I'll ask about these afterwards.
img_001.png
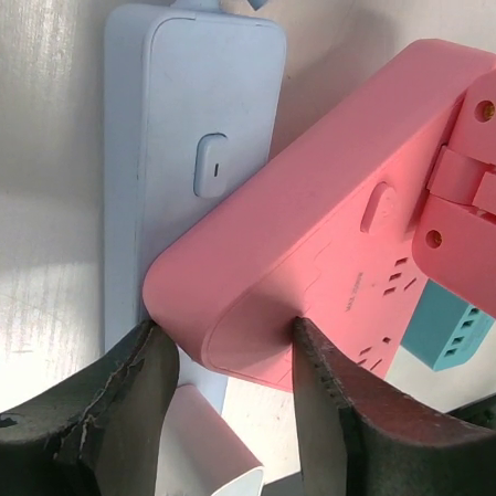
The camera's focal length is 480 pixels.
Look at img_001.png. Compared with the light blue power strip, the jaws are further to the left in the image.
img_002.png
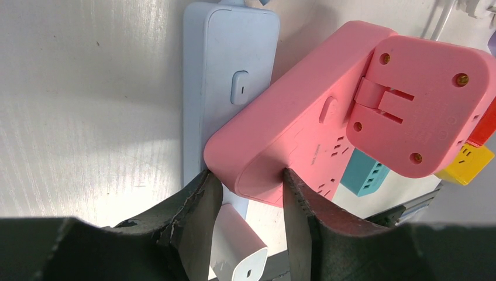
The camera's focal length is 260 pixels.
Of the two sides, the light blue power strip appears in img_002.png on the right.
